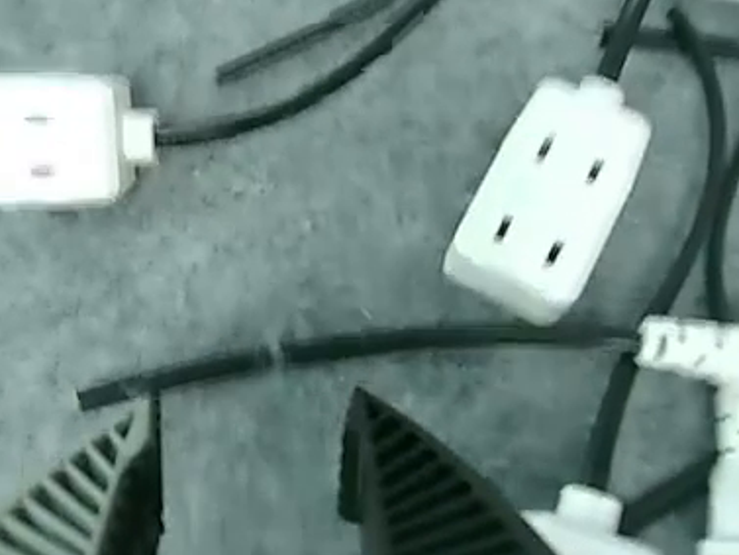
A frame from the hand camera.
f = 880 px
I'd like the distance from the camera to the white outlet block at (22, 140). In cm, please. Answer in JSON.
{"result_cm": 20}
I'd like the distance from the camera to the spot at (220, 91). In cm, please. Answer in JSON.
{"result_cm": 23}
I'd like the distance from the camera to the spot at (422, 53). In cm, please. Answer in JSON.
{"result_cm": 24}
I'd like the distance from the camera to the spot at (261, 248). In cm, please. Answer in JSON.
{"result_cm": 22}
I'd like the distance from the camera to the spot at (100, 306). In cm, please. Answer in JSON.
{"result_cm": 21}
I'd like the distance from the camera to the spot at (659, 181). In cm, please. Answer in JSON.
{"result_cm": 23}
